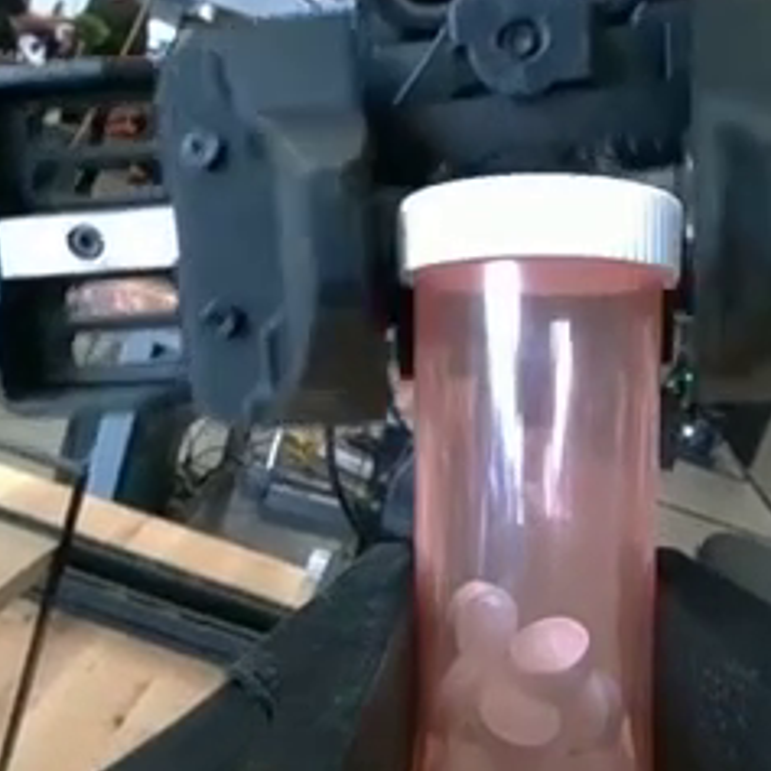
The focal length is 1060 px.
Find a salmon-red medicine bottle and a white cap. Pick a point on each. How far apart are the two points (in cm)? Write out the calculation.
Salmon-red medicine bottle: at (518, 632), depth ≈ 9.1 cm
White cap: at (535, 232), depth ≈ 9.0 cm
Gap across the image ≈ 3.4 cm
Depth gap = 9.1 − 9.0 = 0.1 cm
Total distance = √(gap across the image² + depth gap²) = √(3.4² + 0.1²) = 3.4 cm
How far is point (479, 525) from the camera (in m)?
0.09
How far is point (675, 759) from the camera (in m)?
0.09
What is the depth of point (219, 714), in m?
0.07
